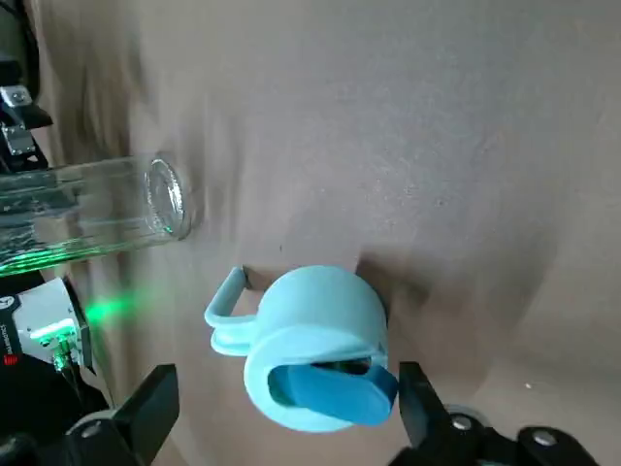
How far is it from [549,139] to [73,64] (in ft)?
1.739

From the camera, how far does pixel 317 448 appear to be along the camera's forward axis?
0.263 metres

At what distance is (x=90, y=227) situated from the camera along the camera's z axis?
292mm

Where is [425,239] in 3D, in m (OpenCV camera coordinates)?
(0.049, 0.002, 0.163)

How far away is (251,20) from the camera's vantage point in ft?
0.685

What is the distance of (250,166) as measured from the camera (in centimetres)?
24.2

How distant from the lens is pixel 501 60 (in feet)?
0.413

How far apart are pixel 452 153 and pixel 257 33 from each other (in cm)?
13.3

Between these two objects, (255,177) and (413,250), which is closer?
(413,250)

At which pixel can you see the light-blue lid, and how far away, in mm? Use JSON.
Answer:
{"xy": [316, 334], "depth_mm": 141}

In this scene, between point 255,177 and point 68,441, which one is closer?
point 68,441

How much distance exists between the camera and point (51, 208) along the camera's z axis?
0.904ft

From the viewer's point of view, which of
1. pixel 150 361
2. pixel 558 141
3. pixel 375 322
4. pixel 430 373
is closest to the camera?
pixel 558 141

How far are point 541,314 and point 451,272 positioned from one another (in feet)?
0.117

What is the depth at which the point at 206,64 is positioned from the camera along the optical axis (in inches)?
9.89

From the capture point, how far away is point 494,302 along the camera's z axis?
0.148 metres

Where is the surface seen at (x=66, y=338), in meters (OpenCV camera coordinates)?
(-0.522, 0.220, 0.793)

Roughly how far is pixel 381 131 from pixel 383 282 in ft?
0.236
